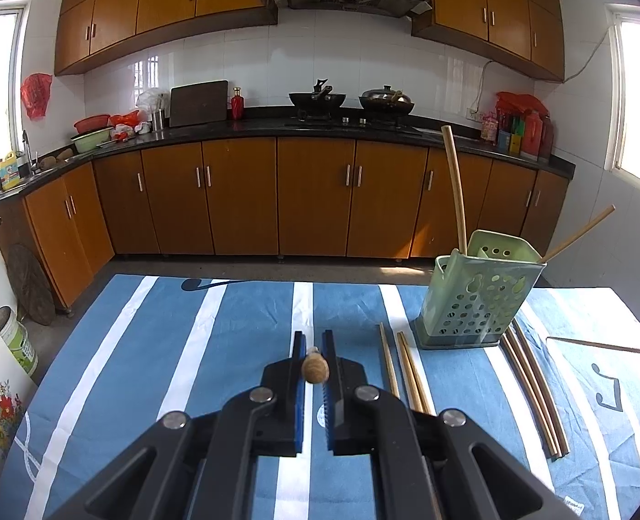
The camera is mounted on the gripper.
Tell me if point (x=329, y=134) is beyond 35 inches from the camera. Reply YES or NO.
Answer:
YES
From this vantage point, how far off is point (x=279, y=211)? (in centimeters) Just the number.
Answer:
143.4
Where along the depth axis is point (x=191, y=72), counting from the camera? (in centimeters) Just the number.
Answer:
145.4
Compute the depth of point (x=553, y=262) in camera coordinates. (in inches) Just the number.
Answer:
59.9
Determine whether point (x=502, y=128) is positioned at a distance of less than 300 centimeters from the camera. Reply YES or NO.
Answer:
YES
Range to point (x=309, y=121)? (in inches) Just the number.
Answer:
54.8
